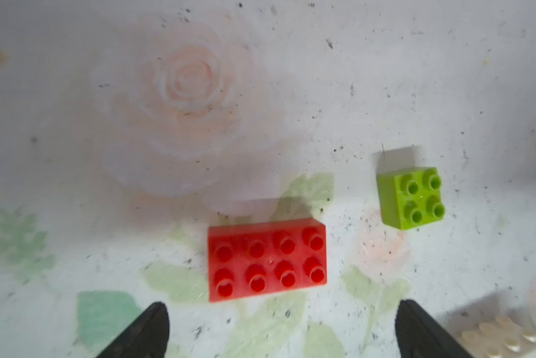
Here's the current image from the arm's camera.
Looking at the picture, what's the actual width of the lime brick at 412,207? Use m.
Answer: I'd say 0.037 m.
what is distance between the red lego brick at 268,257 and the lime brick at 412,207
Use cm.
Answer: It's about 9.1 cm.
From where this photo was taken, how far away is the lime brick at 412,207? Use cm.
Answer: Close to 16.3 cm.
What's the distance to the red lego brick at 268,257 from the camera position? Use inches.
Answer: That's 5.7 in.
